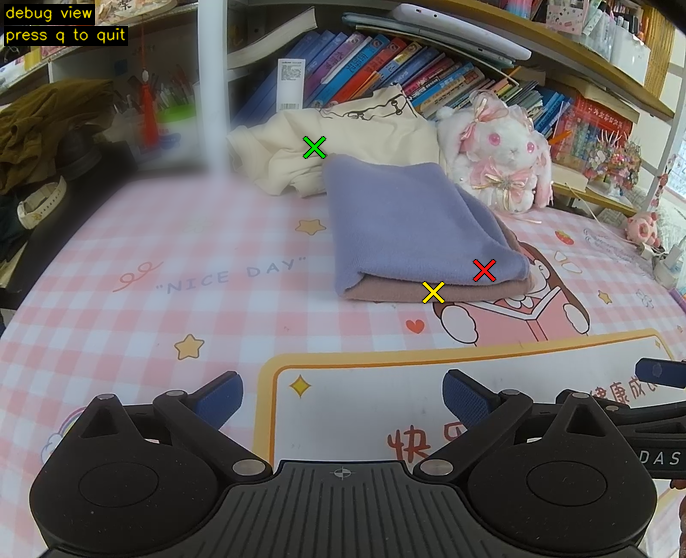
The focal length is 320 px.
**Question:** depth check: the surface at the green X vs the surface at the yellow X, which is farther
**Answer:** The surface at the green X

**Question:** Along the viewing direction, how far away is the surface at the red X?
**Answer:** 274 mm

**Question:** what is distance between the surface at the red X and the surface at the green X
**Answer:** 295 mm

